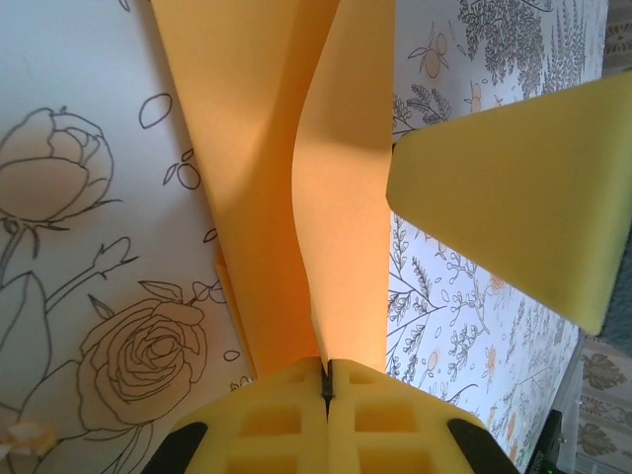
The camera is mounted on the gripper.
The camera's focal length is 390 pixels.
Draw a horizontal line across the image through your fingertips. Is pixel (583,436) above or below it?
below

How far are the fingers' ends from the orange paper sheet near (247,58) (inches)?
2.9 in

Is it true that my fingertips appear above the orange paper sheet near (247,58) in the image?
no

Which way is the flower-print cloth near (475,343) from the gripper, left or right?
right

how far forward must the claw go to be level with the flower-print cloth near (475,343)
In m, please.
0.105 m

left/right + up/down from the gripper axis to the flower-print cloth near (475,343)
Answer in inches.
right: 3.5 in, down: 3.2 in

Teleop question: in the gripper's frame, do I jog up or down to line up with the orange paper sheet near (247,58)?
up

